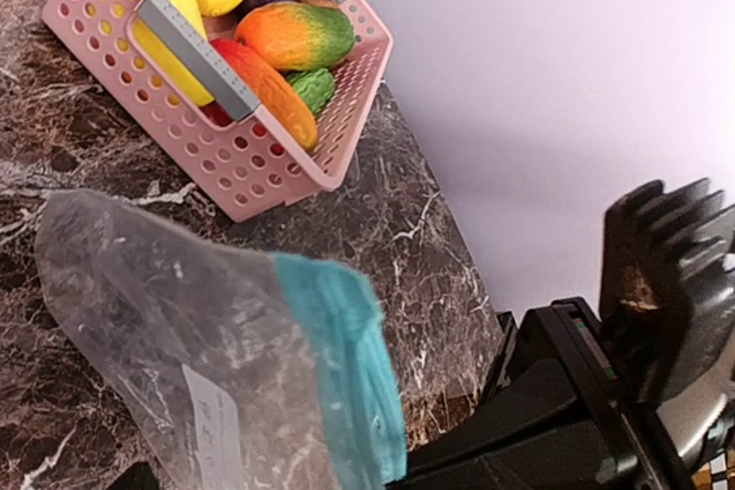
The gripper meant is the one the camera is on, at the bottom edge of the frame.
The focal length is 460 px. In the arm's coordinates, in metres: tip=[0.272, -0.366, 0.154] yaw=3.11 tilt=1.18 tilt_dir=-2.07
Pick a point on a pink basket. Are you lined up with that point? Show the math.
Pink basket: pixel (248, 164)
Going straight down, the gripper lands at: (81, 474)
Error right in the picture: about 0.045 m
Error up in the picture: about 0.171 m
Picture right, in the arm's axes = (cos(yaw), sin(yaw)) = (cos(3.11), sin(3.11)) = (-1.000, 0.032)
Picture up, in the arm's axes = (-sin(yaw), cos(yaw)) = (-0.032, -1.000)
Move = error right * picture right + error up * picture up = 0.045 * (-1.000, 0.032) + 0.171 * (-0.032, -1.000) = (-0.050, -0.170) m
Target = tip + move = (0.272, -0.366) + (-0.050, -0.170) = (0.222, -0.536) m
Distance to move = sqrt((-0.050)^2 + (-0.170)^2) = 0.177 m
Lined up (within 0.02 m)? 0.177 >= 0.02, so no
